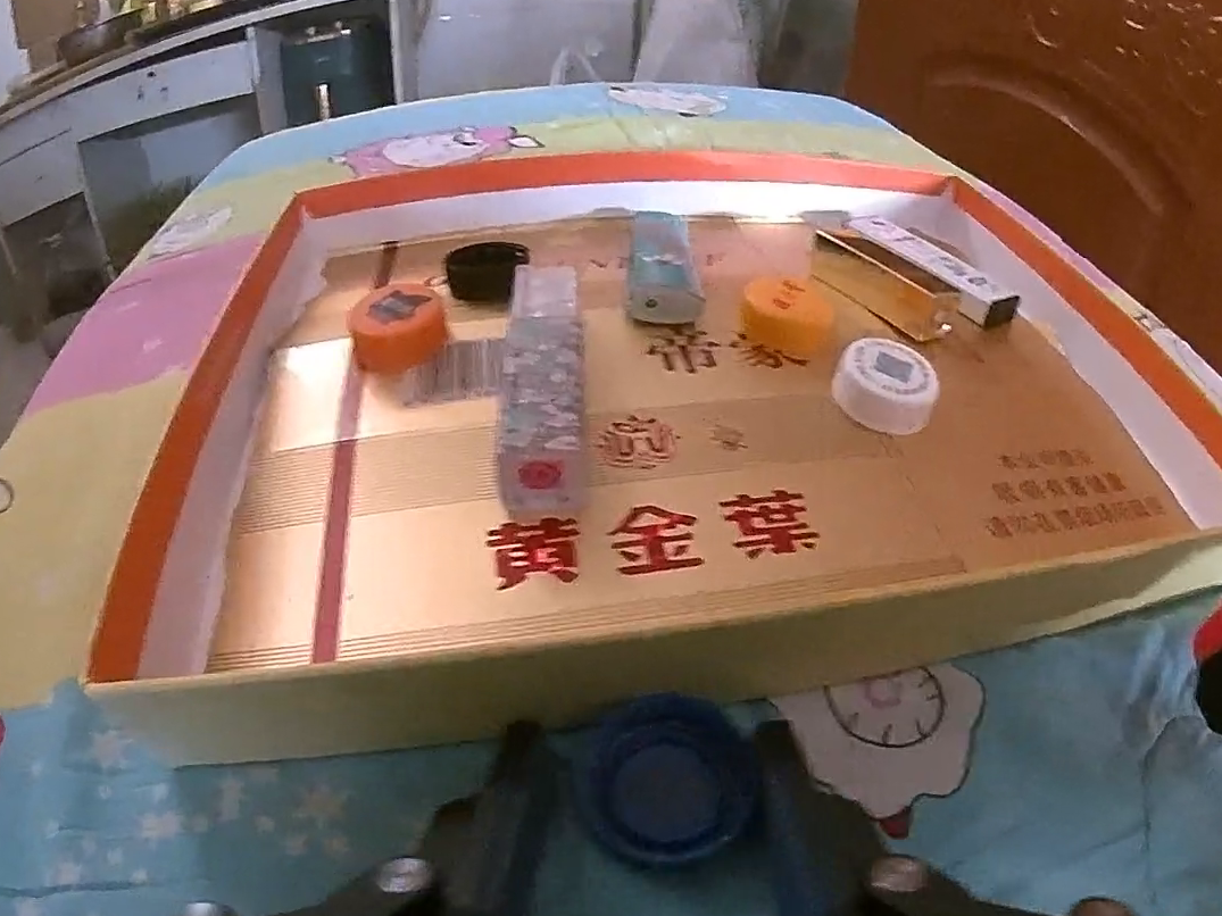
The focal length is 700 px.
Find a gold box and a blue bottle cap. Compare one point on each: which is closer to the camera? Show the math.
Gold box: pixel (882, 293), depth ~ 22.8 cm
Blue bottle cap: pixel (667, 790), depth ~ 11.8 cm
Depths: 11.8 < 22.8
Closer to the camera: blue bottle cap
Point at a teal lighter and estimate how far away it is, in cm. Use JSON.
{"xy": [661, 281], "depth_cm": 20.3}
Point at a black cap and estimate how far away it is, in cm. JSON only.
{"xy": [484, 269], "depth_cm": 21.1}
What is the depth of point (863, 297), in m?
0.231
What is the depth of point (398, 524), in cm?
15.5
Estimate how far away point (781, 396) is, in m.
0.191
